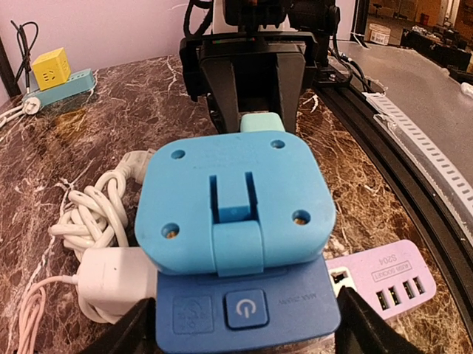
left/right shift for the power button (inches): 0.1 right
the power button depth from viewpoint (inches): 2.6
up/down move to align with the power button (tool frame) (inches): 1.0 up
